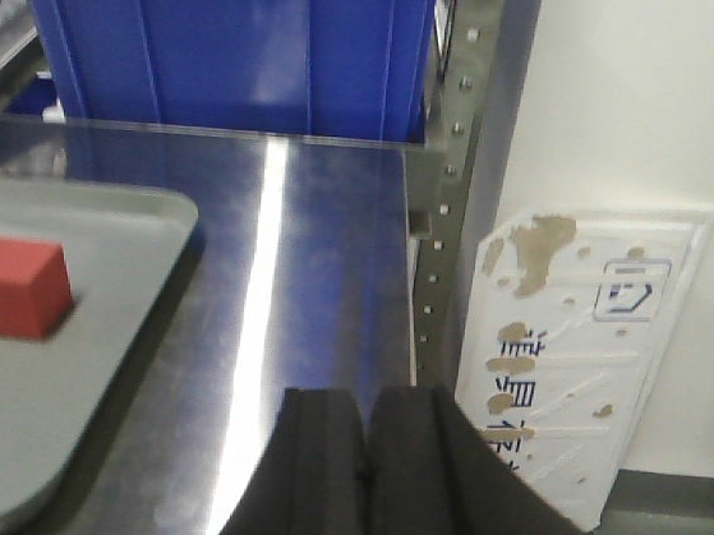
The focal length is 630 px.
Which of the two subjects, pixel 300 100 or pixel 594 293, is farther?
pixel 594 293

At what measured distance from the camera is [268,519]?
80 millimetres

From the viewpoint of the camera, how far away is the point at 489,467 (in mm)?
87

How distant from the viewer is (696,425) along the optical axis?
1.04 meters

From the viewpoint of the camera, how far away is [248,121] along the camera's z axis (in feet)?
1.87

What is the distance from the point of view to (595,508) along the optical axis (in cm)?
112.4

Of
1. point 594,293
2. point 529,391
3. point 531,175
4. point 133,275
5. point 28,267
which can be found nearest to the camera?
point 28,267

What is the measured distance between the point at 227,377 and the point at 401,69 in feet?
1.10

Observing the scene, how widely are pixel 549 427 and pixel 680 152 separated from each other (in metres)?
0.47

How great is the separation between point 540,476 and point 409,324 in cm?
85.1

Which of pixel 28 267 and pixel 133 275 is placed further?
pixel 133 275

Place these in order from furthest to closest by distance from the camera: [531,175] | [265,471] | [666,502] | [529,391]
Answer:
[666,502], [529,391], [531,175], [265,471]

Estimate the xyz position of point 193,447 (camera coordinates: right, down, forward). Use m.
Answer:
(-0.070, 0.077, 0.271)

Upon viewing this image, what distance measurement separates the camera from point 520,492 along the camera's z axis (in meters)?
0.08

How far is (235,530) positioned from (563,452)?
107.3cm

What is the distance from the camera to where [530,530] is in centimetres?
7.3

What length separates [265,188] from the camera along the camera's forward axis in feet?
1.54

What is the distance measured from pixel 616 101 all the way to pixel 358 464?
0.78 metres

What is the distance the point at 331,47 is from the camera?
52.2cm

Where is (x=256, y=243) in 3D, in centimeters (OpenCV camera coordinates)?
(-6.5, -1.6, 40.7)

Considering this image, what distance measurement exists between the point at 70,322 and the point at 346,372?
0.14 meters

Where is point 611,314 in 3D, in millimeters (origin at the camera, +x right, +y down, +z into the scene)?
(363, 68, 900)
